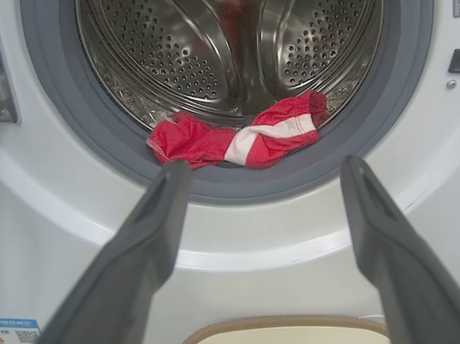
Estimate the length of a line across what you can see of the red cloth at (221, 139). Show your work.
True size ≈ 18.2 cm
Edge pixels: (153, 151), (320, 123)
Size in the image = √((320 − 153)² + (151 − 123)²) = 169 px
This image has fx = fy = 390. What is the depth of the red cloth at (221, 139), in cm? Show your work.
Depth = focal length × true size ÷ size in the image = 390 × 18.2 ÷ 169 = 42.0 cm
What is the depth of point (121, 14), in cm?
66.4
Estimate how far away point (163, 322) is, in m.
0.466
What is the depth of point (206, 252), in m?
0.435
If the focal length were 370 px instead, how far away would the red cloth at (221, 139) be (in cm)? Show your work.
Depth = focal length × true size ÷ size in the image = 370 × 18.2 ÷ 169 = 39.8 cm
